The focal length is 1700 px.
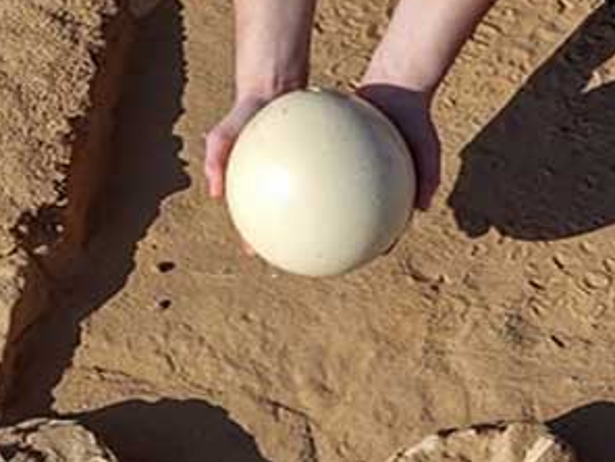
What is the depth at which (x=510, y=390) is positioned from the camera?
2167 millimetres

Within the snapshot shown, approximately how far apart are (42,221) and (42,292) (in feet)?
0.31

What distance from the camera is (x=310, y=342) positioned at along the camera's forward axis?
2.21m

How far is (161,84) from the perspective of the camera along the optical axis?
2.48m

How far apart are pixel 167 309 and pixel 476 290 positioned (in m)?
0.41

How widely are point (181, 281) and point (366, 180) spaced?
41 cm

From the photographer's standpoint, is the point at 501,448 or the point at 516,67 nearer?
the point at 501,448

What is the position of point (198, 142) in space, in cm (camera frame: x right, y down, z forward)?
(-15, -13, 241)

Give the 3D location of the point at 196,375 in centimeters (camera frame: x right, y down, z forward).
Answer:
(-14, 19, 219)

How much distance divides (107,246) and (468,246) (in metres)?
0.49

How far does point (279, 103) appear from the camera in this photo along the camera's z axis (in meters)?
2.02

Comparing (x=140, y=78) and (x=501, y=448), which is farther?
(x=140, y=78)

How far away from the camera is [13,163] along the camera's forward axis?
2.31 meters

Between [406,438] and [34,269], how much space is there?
1.78ft

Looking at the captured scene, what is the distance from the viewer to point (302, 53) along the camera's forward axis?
2.17 metres

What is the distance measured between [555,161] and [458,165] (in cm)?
14

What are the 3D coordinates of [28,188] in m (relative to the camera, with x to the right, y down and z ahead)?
(-0.38, -0.06, 2.28)

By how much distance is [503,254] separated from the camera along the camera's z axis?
90.1 inches

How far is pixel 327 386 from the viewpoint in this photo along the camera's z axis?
2.18 m

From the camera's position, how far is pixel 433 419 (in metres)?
2.15
